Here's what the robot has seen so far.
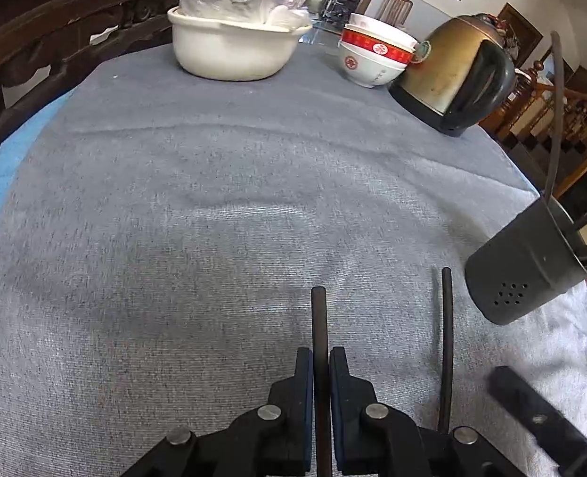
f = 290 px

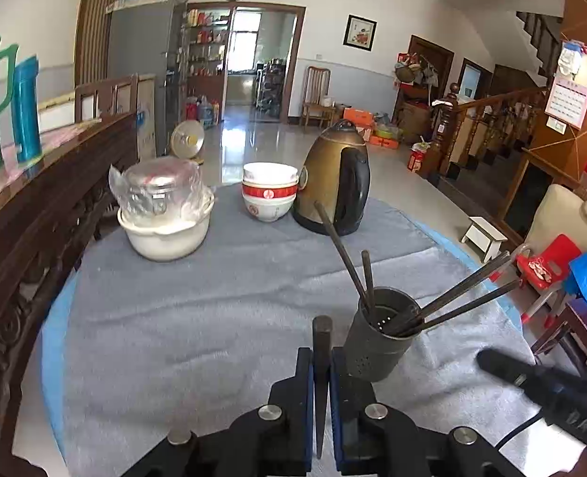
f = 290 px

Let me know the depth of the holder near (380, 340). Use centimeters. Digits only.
28.2
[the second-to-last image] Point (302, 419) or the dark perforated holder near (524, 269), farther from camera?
dark perforated holder near (524, 269)
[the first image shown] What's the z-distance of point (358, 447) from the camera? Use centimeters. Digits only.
6.0
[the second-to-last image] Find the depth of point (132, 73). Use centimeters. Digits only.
28.8
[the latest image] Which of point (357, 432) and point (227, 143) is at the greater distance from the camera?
point (227, 143)
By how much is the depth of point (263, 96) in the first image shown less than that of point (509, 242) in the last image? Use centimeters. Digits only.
154.0
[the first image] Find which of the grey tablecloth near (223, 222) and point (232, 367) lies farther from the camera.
grey tablecloth near (223, 222)
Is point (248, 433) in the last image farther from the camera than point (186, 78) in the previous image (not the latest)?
No.
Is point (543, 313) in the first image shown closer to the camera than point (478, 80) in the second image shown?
Yes.
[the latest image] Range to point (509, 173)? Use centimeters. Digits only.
253.5
